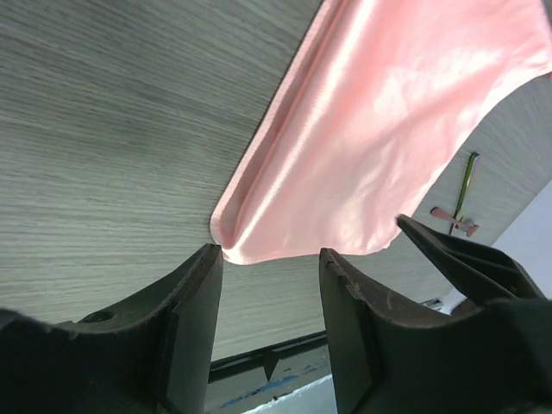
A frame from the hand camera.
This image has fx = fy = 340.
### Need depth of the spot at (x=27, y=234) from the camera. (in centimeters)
14.9 centimetres

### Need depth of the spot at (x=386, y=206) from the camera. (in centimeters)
33.5 centimetres

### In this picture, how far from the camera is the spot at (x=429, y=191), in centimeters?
37.4 centimetres

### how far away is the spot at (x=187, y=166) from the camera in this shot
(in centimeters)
17.5 centimetres

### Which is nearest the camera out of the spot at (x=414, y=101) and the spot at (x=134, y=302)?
the spot at (x=134, y=302)

